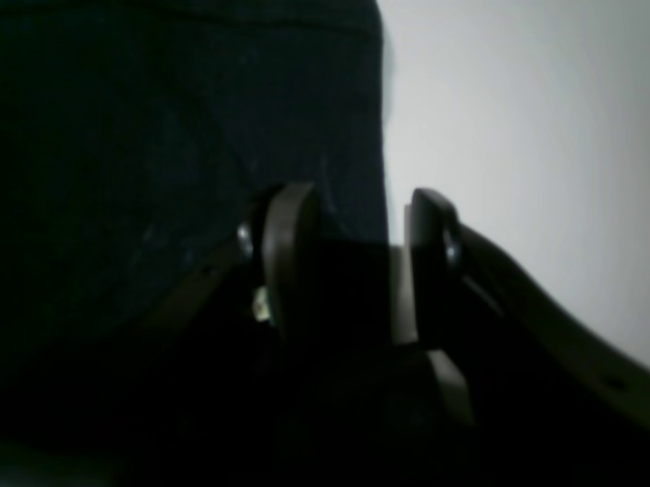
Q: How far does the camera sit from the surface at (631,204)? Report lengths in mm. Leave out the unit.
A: 156
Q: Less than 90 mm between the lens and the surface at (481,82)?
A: No.
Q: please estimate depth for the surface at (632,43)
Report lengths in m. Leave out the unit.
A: 0.159
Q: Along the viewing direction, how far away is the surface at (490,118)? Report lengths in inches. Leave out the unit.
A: 5.6
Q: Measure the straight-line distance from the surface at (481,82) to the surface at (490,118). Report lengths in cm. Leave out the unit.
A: 1.5
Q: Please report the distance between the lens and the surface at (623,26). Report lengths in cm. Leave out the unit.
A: 15.8
